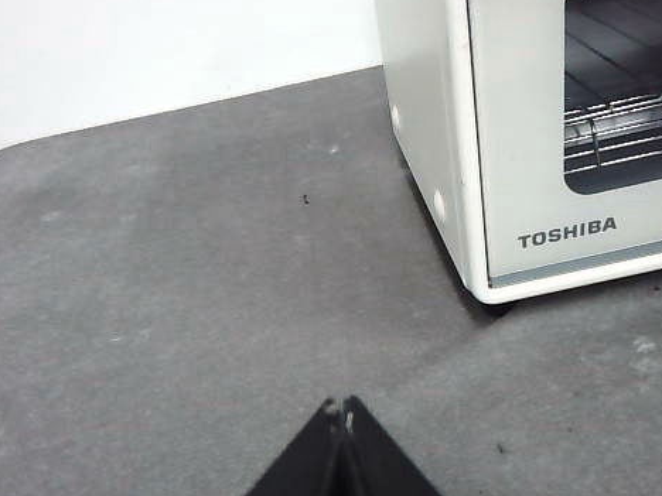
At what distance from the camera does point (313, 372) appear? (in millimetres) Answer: 314 mm
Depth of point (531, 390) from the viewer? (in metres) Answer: 0.276 m
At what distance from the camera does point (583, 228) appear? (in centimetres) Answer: 27.7 cm
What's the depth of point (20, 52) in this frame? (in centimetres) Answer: 68.8 cm
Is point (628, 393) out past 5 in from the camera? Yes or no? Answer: yes
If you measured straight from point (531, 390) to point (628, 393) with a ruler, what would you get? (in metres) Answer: 0.039 m
